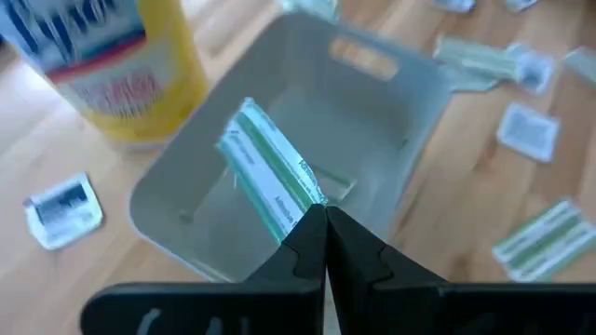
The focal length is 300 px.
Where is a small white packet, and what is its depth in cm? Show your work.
Position in the image: (528, 129)
Endpoints: (501, 121), (554, 143)
Size in pixels = √((554 - 501)² + (143 - 121)²) = 57 px
True size ≈ 5.1 cm
Depth = focal length · true size / size in pixels = 300 · 5.1 / 57 = 26.8 cm
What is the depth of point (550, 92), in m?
0.301
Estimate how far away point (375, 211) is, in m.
0.243
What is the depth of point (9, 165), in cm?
25.3
